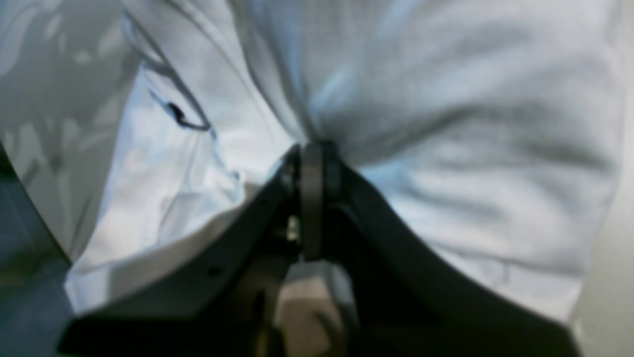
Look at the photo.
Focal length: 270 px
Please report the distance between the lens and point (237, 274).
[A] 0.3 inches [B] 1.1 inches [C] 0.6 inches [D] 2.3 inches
[D]
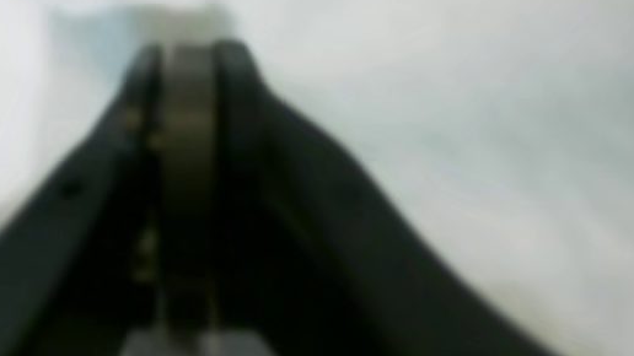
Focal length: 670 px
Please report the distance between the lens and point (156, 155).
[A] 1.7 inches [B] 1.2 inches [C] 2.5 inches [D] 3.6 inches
[D]
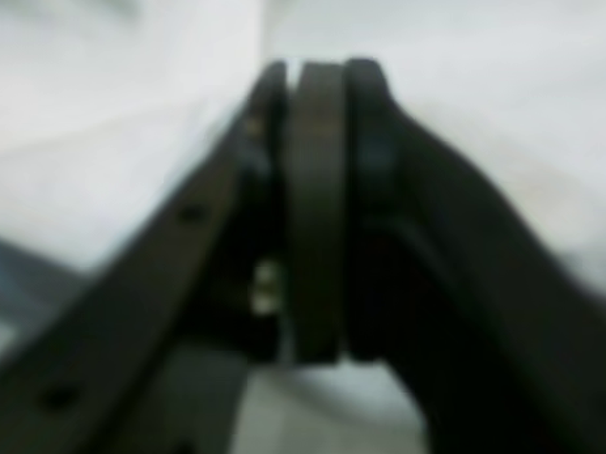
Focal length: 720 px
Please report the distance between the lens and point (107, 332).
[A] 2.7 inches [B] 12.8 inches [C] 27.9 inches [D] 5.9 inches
[A]
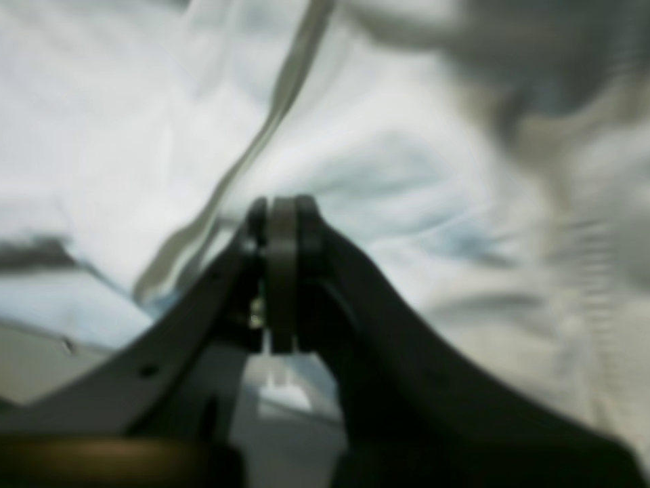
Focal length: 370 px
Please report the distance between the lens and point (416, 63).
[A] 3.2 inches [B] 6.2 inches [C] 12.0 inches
[B]
